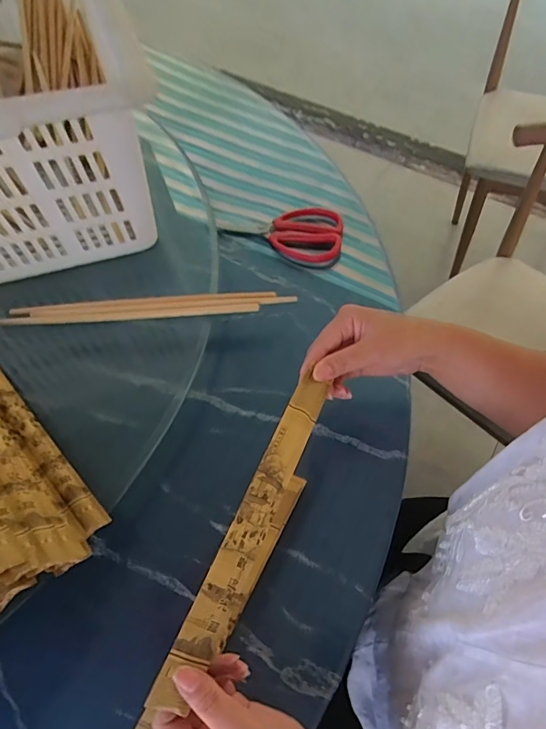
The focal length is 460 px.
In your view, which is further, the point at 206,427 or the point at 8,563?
the point at 206,427

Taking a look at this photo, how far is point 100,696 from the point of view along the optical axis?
0.34 meters

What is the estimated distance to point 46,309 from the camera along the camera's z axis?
20.11 inches

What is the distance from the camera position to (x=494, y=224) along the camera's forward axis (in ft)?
5.48

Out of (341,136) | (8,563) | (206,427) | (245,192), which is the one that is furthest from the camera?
(341,136)

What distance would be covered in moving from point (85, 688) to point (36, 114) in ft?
1.46

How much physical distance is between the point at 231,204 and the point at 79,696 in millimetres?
925

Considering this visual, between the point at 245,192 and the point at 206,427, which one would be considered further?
the point at 245,192

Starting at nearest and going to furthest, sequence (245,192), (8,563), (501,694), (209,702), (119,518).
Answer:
(501,694)
(209,702)
(8,563)
(119,518)
(245,192)

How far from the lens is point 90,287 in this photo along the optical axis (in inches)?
23.48

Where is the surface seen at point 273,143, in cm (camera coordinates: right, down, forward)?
(1.9, -48.6, 118.5)

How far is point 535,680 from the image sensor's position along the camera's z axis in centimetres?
19.5

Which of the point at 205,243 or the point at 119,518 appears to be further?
the point at 205,243

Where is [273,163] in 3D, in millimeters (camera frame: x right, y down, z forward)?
(17, -448, 1195)

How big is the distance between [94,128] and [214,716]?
1.492 feet

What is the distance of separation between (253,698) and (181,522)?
15.8 centimetres

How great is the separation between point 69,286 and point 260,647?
0.44 m

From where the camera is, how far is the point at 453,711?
0.761 feet

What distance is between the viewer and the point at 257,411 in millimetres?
471

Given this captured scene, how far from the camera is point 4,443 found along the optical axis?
40.6cm

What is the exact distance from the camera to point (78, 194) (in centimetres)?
49.7

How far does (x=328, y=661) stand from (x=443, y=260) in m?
1.60

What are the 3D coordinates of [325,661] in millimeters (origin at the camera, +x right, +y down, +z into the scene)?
(41, 237, 330)
